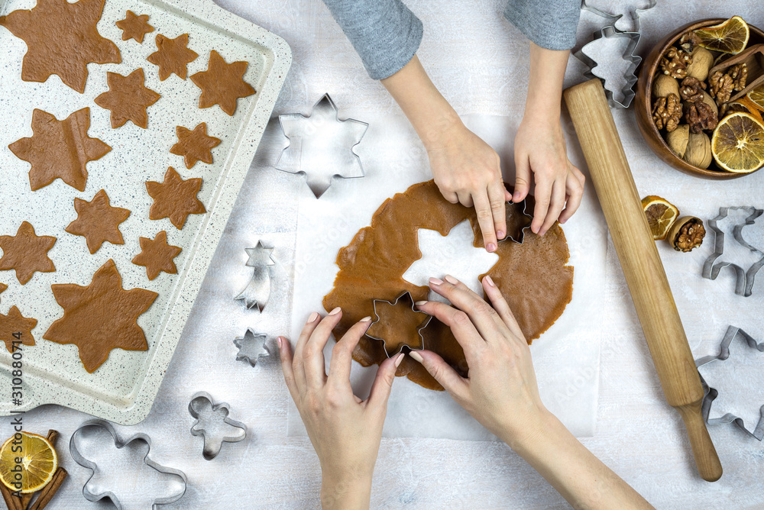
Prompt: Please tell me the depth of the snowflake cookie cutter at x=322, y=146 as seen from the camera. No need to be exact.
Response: 54 centimetres

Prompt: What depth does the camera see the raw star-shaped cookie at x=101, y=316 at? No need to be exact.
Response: 51 centimetres

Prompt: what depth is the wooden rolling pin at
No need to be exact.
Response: 51 centimetres

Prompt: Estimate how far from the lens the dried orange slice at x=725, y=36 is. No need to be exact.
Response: 51 centimetres

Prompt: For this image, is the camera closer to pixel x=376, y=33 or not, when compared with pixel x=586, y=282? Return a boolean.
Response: true

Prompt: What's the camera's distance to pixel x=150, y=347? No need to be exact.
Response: 52 centimetres

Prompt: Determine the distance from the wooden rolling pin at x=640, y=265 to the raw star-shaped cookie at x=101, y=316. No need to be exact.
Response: 51 centimetres

